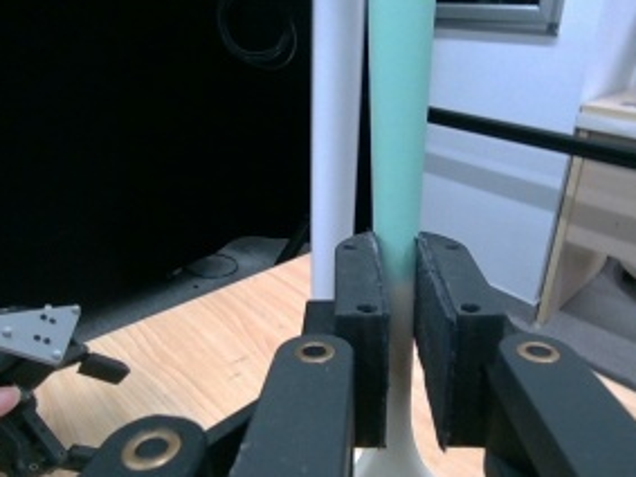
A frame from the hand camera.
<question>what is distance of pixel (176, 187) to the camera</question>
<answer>approximately 1642mm</answer>
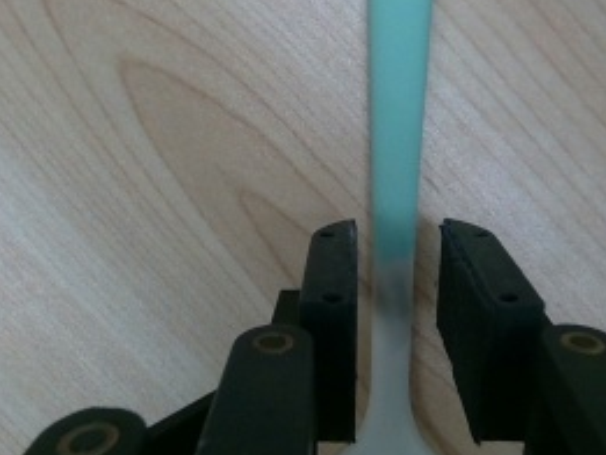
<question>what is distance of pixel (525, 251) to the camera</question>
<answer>approximately 114mm</answer>
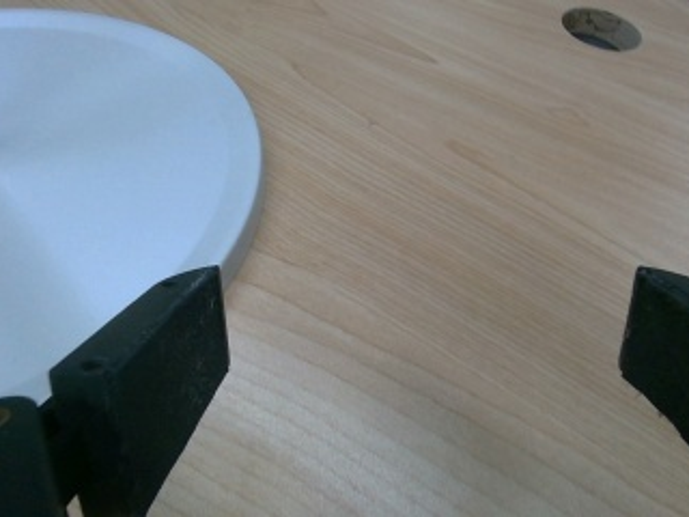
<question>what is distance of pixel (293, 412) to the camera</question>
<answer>approximately 138mm</answer>
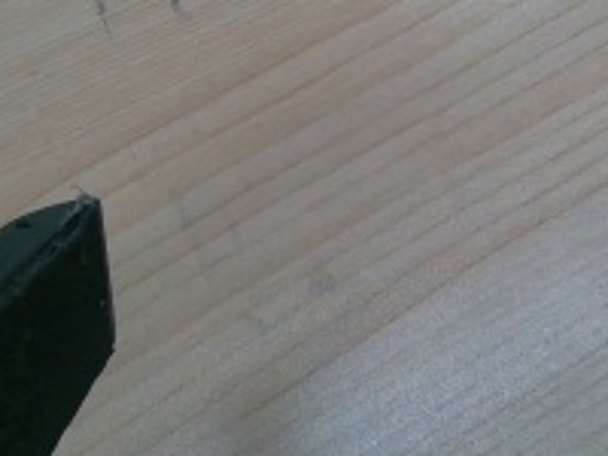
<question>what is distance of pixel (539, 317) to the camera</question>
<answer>approximately 122mm</answer>
